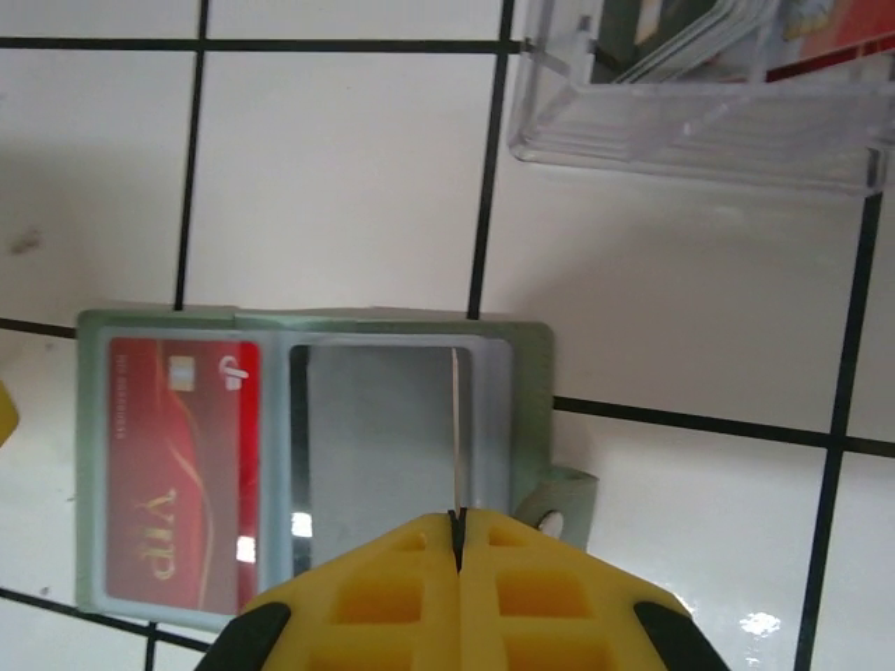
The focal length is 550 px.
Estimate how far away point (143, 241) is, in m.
0.186
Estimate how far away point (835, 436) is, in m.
0.143
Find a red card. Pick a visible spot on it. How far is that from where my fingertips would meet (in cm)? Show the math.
Where the fingertips would meet: pixel (459, 545), depth ≈ 9.3 cm
Red card: pixel (182, 509), depth ≈ 17.4 cm
Ahead = object depth − fingertip depth = 17.4 − 9.3 = 8.1 cm
Right of the fingertips ≈ -8.6 cm
Down from the fingertips ≈ 1.9 cm
Straight-line distance = √(ahead² + right² + down²) = √(8.1² + (-8.6)² + 1.9²) = 12.0 cm
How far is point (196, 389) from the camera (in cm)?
17.2
